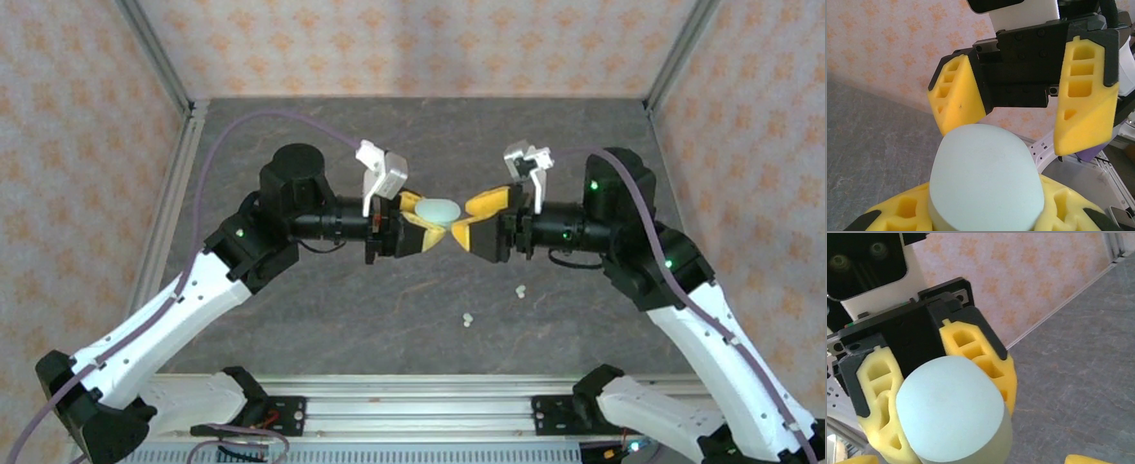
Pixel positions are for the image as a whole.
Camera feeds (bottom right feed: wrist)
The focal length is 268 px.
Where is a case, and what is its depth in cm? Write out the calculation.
Position in the image: (950, 410)
Edges: (912, 449), (999, 391)
Apparent size = sqrt((999 - 912)^2 + (449 - 391)^2) = 105 px
Physical size: about 3.8 cm
Depth = focal length * physical size / apparent size = 268 * 3.8 / 105 = 9.7 cm
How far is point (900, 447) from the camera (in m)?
0.112
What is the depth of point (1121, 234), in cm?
80.4
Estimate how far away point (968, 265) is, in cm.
73.0
